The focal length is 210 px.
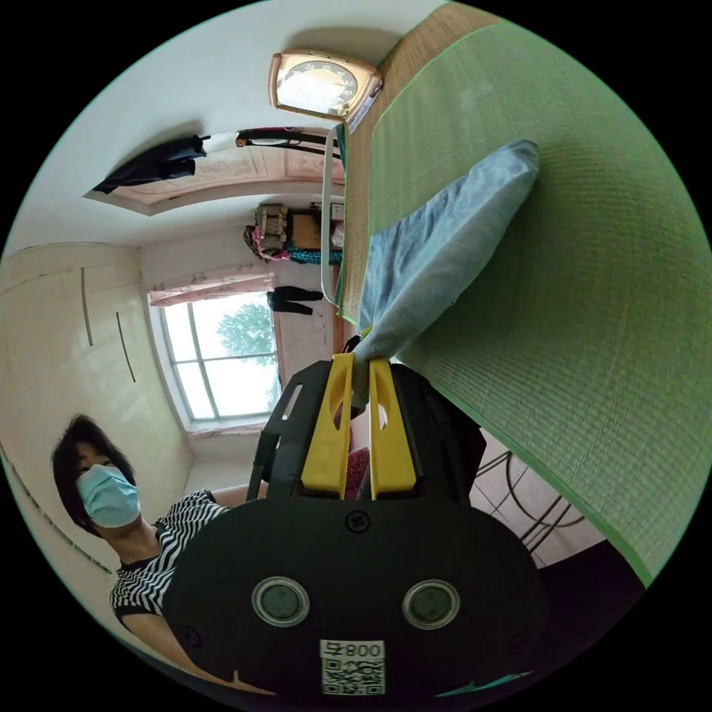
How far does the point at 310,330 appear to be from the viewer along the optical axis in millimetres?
3324

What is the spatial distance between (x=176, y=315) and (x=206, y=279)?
102.7 cm

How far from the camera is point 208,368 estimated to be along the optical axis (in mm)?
3262

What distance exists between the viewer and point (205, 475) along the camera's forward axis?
305.4 cm

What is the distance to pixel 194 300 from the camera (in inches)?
100.33

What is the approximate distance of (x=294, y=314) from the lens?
10.365 feet

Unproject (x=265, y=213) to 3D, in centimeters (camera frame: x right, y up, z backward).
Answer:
(-101.8, 163.1, -179.7)

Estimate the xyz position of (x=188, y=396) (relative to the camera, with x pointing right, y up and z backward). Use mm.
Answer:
(-3463, -678, -3355)

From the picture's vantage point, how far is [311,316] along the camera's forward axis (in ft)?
10.65

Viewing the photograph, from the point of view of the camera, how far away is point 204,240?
227.0 centimetres

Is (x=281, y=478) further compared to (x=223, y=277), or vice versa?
(x=223, y=277)

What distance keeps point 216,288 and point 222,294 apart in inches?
5.64

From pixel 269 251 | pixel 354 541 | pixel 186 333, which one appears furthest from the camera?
pixel 186 333

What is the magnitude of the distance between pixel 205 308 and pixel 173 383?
1674 mm

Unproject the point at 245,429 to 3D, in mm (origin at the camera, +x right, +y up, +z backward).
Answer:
(-2153, -1248, -3488)

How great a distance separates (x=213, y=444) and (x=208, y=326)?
93.34 inches

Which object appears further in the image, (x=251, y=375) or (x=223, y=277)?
(x=251, y=375)

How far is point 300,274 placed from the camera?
9.753 ft

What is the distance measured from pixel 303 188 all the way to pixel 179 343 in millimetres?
3304

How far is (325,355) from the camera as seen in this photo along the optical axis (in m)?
3.44

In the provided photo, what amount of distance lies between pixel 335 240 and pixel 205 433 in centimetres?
412.7

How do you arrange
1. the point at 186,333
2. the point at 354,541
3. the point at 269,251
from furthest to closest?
the point at 186,333 > the point at 269,251 > the point at 354,541

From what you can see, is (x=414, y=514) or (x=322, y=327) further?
(x=322, y=327)
